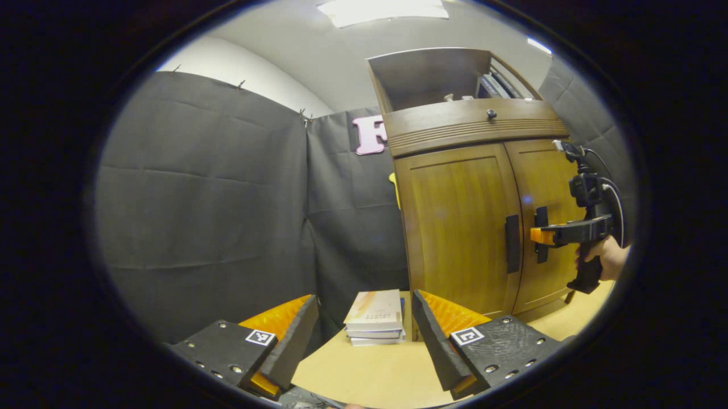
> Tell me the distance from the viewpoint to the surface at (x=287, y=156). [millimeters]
1017 millimeters
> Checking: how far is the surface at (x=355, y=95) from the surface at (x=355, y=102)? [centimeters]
17.6 centimeters
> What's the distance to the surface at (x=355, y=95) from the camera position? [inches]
89.4 inches
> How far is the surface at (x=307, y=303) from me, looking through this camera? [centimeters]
12.9 centimeters
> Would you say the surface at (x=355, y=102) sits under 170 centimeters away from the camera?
no
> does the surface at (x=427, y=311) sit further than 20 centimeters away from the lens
no
